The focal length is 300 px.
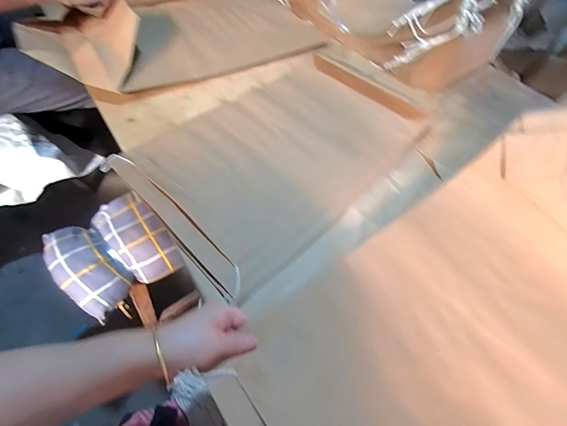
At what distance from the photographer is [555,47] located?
193.7 cm

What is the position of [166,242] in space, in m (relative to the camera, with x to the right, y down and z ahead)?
(-0.266, 0.068, 0.681)

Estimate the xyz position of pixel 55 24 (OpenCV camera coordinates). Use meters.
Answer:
(-0.522, -0.432, 0.682)

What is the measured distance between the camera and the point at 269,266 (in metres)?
0.459

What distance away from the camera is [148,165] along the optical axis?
0.550 m

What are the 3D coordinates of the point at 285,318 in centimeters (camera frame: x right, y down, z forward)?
(0.2, 12.9, 36.4)

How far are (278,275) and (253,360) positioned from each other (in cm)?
14.4

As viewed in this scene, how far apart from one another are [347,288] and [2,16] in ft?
3.293

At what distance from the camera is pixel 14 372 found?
274 mm

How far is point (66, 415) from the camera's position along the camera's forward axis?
0.931 ft

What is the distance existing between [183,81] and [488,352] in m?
0.770

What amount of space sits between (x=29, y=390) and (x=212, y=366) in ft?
0.532

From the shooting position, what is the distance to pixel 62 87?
2.859 ft

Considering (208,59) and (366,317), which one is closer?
(366,317)

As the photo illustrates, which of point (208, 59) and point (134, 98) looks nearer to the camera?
point (134, 98)

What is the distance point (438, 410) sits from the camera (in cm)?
34.8

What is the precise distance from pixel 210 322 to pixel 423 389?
0.879 ft

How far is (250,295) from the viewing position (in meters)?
0.435

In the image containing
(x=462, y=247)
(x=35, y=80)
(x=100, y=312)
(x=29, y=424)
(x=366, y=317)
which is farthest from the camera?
(x=35, y=80)

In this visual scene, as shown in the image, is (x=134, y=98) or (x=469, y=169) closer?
(x=469, y=169)

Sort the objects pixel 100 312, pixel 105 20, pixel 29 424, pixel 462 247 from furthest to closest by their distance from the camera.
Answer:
pixel 105 20, pixel 100 312, pixel 462 247, pixel 29 424

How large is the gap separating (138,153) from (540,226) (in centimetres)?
68.2

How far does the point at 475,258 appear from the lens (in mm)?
440
